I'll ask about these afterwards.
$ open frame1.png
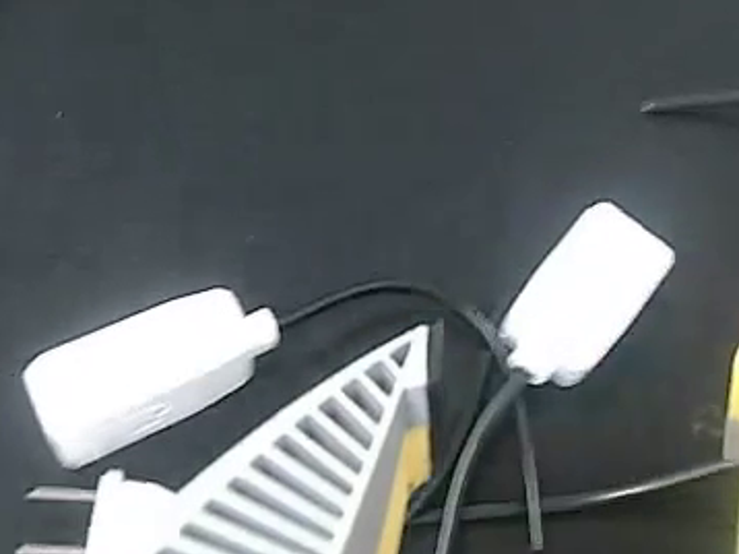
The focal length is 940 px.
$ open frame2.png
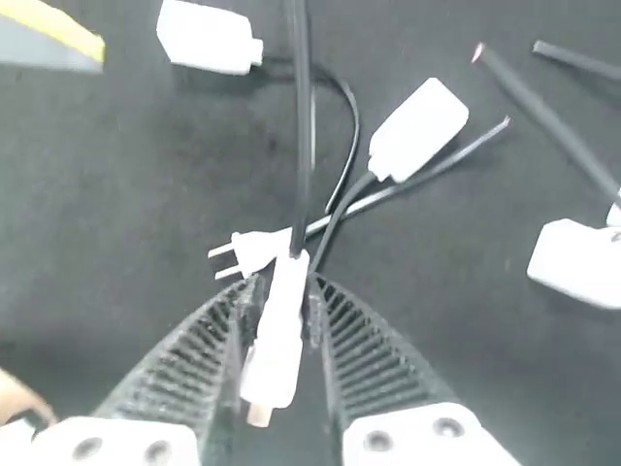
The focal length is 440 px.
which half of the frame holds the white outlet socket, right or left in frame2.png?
Right

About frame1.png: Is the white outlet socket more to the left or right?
Right

